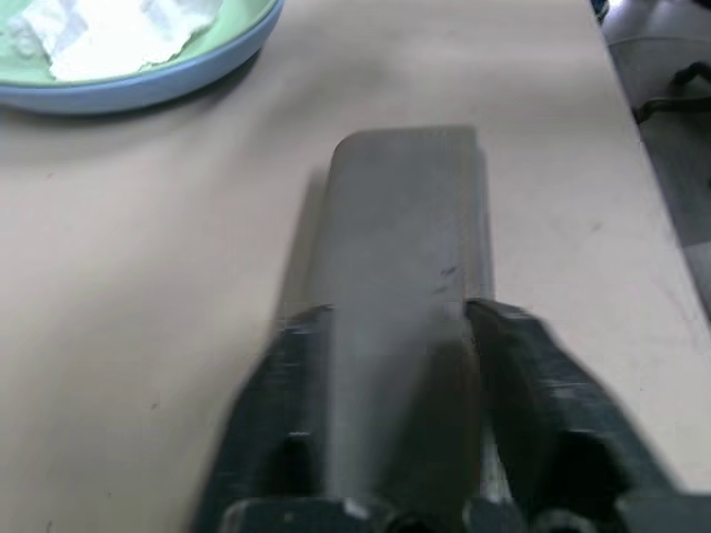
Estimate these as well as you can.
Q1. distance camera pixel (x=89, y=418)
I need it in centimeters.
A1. 13.5 centimeters or so.

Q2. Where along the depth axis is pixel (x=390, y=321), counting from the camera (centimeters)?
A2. 11.0 centimeters, roughly.

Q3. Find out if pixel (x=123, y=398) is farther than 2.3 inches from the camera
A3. yes

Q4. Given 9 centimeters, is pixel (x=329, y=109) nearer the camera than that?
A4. no

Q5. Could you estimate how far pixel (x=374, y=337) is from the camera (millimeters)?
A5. About 108 millimeters.

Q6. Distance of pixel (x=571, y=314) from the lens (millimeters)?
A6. Close to 152 millimeters.

